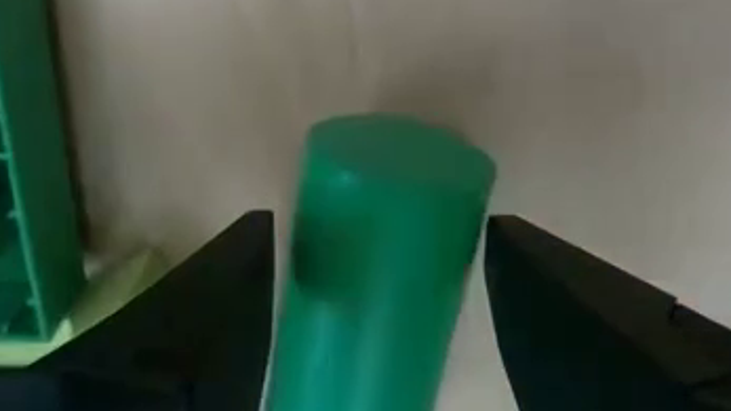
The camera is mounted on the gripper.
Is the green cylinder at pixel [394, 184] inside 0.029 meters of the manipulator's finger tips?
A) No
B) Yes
B) Yes
